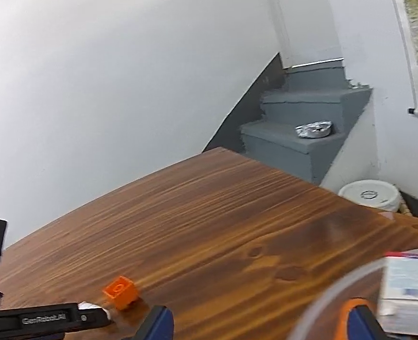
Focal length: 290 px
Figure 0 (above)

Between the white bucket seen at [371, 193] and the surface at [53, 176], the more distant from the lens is the surface at [53, 176].
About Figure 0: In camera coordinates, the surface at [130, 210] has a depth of 637 mm.
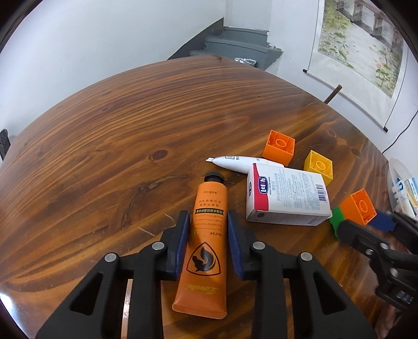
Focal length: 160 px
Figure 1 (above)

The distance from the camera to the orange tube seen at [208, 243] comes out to 97 mm.
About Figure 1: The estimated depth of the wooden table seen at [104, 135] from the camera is 203 mm.
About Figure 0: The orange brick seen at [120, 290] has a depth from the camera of 312 mm.
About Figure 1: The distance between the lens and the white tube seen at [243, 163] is 144 mm.
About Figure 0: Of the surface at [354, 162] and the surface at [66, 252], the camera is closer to the surface at [66, 252].
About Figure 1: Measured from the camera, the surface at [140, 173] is 160 mm away.
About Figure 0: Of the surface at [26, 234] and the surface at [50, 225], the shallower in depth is the surface at [50, 225].
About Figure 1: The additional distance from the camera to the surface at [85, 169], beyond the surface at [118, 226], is 40 mm.
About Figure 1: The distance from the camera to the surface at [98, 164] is 168 mm.
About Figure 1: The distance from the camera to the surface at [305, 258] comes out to 61 mm.
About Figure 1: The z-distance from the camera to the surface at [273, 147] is 153 mm.
